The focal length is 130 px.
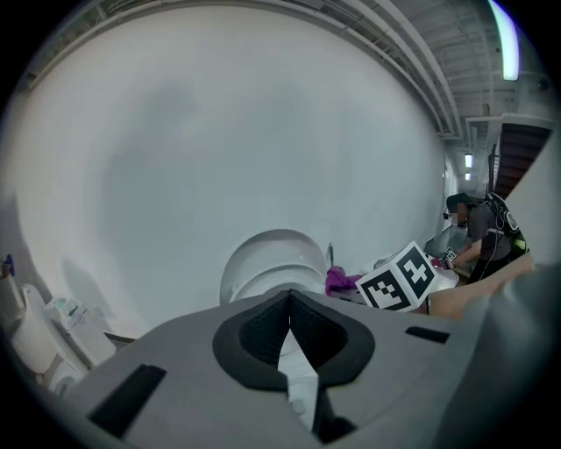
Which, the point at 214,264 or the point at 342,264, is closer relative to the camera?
the point at 214,264

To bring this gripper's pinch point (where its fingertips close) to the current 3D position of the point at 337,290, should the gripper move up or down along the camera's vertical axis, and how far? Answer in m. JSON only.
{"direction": "down", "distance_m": 0.085}

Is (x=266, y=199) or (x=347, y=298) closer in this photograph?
(x=347, y=298)

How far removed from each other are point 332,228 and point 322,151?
19.22 inches

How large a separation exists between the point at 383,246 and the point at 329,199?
0.87m

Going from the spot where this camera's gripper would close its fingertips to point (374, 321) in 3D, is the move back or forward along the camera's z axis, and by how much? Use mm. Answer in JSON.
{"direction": "back", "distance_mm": 55}

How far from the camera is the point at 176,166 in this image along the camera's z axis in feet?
1.58

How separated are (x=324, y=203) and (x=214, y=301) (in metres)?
0.90

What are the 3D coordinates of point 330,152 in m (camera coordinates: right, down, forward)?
(0.267, -0.438, 0.728)

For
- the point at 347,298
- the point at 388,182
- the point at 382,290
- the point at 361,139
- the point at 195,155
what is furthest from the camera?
the point at 388,182

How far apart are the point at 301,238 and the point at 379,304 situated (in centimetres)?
30.8

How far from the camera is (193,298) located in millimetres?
631

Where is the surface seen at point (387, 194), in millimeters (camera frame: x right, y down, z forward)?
(909, -269, 1005)

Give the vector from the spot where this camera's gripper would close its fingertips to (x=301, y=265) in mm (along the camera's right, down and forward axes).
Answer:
(40, 70, 279)

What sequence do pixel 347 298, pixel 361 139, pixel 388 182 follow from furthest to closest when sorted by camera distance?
pixel 388 182 > pixel 361 139 > pixel 347 298

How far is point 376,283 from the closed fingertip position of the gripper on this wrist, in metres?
0.12

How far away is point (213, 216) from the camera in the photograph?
59.4 cm

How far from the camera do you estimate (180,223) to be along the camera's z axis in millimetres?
542

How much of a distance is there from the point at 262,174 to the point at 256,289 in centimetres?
52.1

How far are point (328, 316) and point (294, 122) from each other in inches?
32.41

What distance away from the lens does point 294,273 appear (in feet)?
1.25

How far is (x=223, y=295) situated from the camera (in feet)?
1.08

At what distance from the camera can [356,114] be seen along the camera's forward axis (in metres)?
0.73

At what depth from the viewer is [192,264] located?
599mm

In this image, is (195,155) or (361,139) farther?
(361,139)

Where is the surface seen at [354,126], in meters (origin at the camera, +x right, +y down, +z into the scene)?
(0.479, -0.684, 0.747)

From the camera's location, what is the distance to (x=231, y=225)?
635 millimetres
